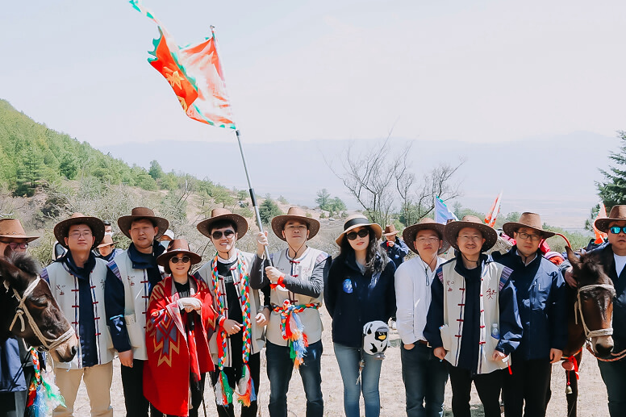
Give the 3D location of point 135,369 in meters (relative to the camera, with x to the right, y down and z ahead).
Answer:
(-1.54, 1.39, 5.12)

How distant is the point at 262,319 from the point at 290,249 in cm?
66

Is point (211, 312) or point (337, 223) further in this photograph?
point (337, 223)

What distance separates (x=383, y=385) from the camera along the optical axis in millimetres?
8603

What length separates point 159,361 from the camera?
497 centimetres

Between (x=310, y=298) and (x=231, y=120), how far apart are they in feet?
5.98

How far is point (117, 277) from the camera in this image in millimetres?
5119

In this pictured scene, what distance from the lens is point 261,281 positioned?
5136 mm

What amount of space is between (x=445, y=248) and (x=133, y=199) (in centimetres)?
2731

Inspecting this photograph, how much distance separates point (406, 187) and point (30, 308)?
16.1m

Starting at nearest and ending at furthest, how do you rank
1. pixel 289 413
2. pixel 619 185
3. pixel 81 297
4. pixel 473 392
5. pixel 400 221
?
pixel 81 297
pixel 289 413
pixel 473 392
pixel 400 221
pixel 619 185

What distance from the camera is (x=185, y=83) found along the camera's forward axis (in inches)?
214

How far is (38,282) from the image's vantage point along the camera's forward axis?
164 inches

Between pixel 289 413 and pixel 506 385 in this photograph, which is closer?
pixel 506 385

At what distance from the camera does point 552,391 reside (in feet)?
26.6

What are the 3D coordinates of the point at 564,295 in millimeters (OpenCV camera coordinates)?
(2115, 735, 5141)

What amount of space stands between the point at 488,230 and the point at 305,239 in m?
1.56

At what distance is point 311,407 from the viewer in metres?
5.40

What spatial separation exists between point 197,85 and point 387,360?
21.6 ft

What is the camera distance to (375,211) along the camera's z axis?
18823mm

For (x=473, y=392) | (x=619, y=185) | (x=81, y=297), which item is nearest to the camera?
(x=81, y=297)

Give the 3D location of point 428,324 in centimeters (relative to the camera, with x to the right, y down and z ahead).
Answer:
(98, 99, 516)

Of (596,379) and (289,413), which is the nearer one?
(289,413)
